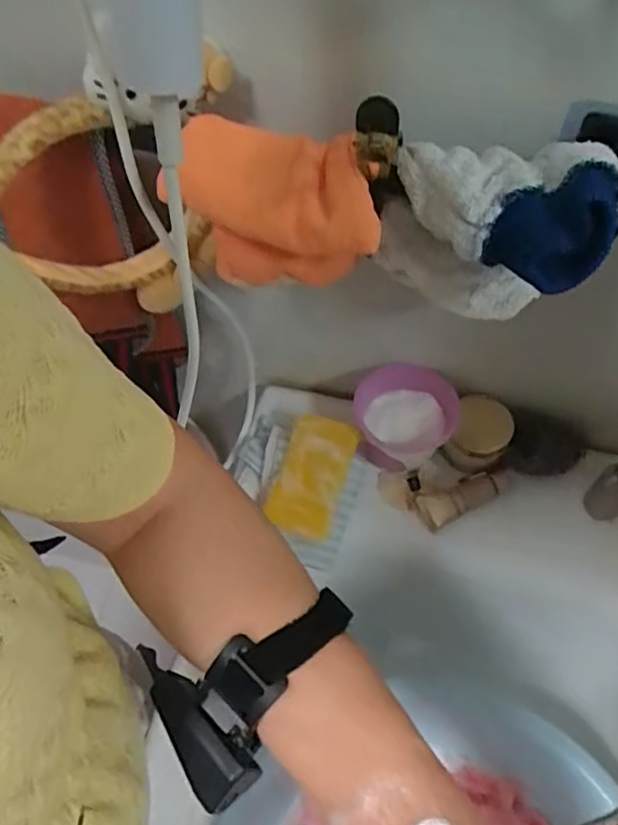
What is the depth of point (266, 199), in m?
0.356
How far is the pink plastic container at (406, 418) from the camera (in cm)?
56.7
